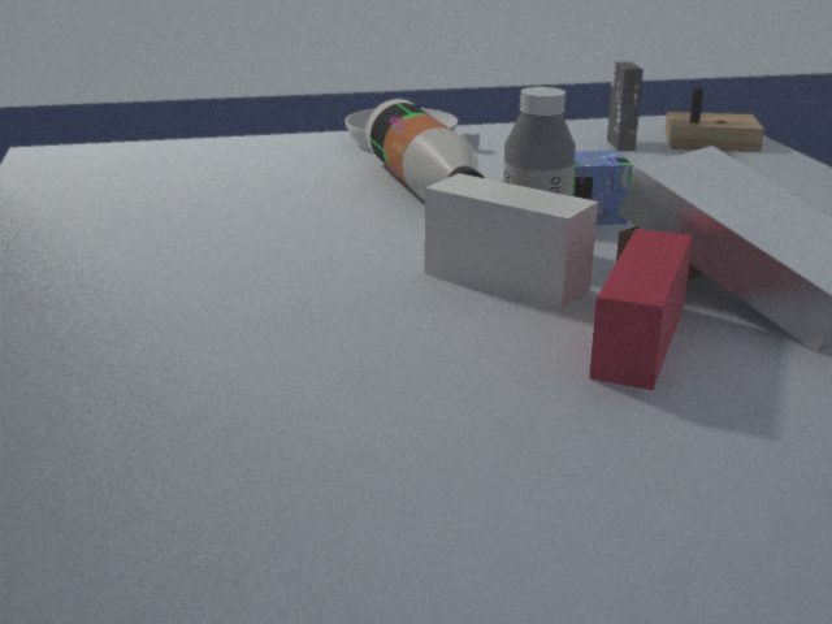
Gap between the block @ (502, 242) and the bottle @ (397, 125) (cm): 6.3 centimeters
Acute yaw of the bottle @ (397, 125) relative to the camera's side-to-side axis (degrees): 72°
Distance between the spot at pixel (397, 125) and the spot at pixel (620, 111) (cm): 24.6 centimeters
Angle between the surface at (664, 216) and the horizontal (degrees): 90°
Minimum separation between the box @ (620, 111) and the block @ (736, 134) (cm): 3.8 centimeters
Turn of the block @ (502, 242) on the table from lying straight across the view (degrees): 35°
